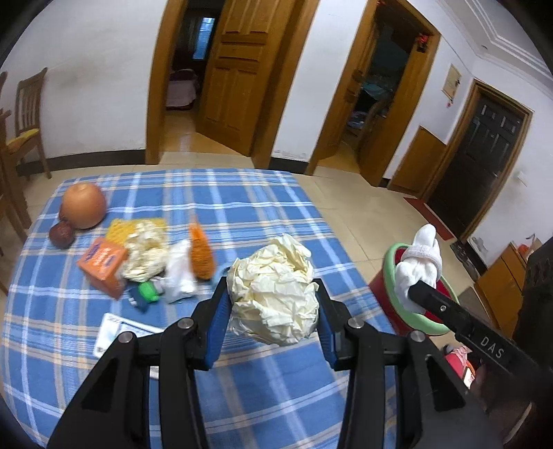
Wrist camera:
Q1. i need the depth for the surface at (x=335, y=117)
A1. About 1.518 m.

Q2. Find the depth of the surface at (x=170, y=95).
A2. About 2.406 m.

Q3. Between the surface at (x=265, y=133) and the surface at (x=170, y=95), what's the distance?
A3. About 2.121 m.

